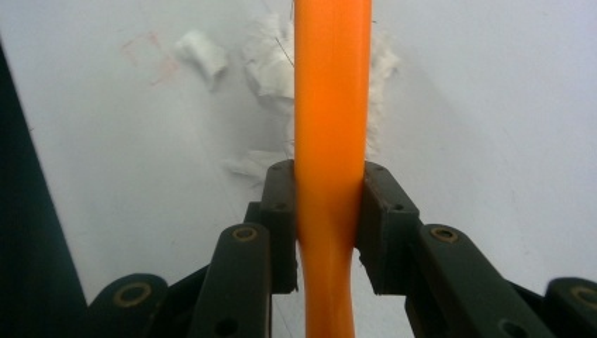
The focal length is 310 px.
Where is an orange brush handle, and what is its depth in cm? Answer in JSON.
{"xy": [332, 38], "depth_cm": 8.3}
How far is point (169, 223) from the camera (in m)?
0.203
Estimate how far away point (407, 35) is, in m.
0.237
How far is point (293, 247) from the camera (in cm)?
8.0
